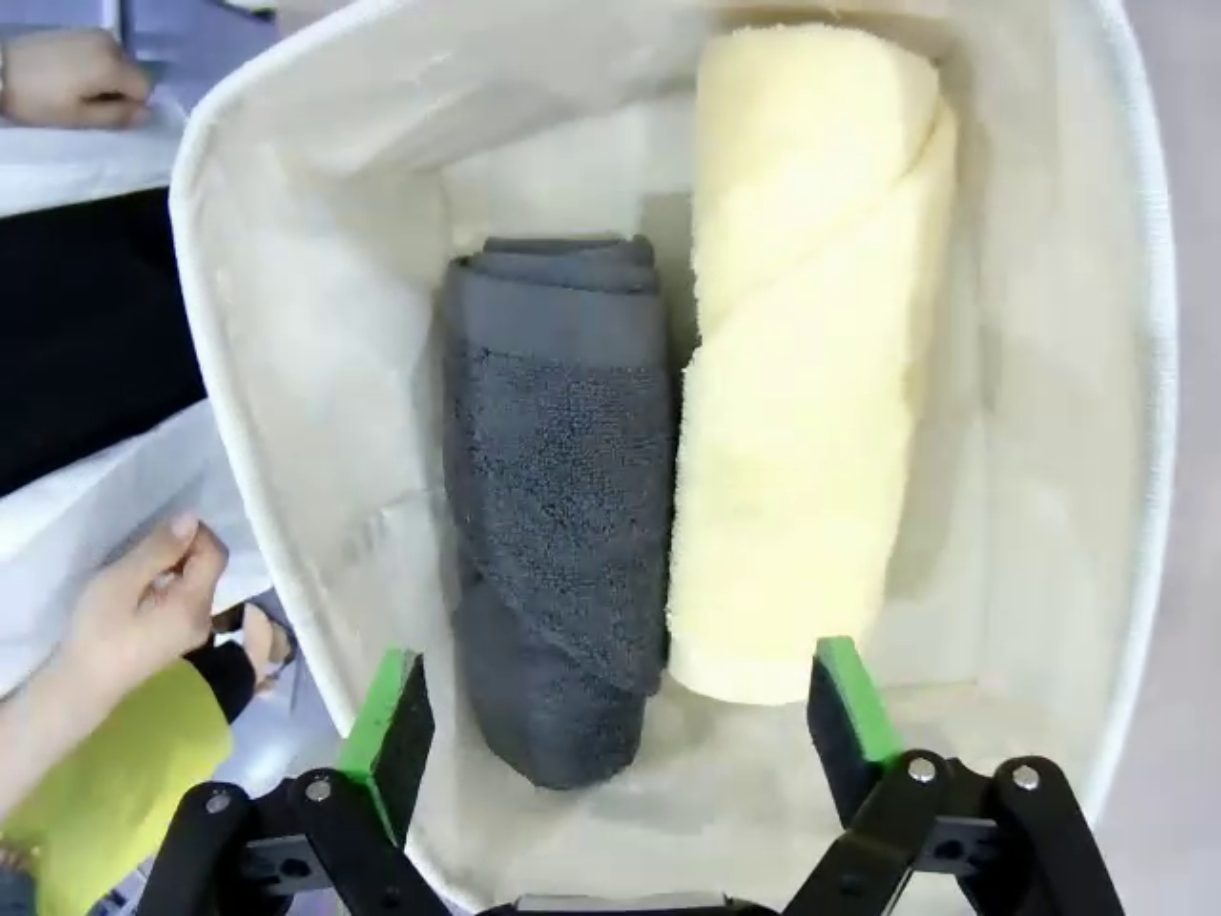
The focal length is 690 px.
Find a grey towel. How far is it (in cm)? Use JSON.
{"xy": [556, 497], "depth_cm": 21.1}
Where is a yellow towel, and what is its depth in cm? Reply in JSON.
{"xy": [809, 363], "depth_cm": 17.8}
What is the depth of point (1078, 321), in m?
0.14
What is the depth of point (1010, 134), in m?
0.16
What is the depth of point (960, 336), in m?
0.23
